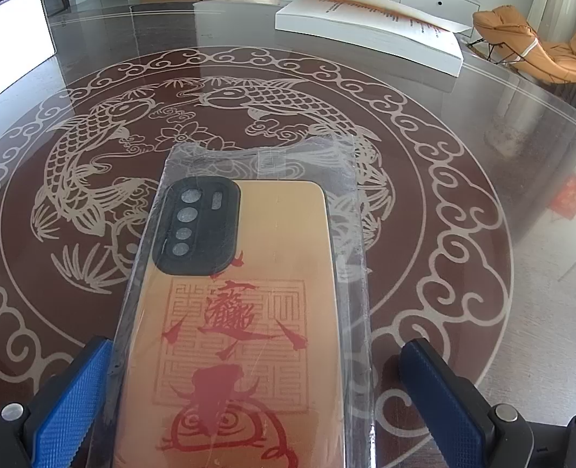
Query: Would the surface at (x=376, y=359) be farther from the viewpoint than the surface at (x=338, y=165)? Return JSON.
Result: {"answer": false}
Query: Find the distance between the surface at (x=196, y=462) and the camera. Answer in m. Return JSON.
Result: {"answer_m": 0.068}
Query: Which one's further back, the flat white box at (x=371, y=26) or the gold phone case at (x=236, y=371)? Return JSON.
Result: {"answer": "flat white box"}
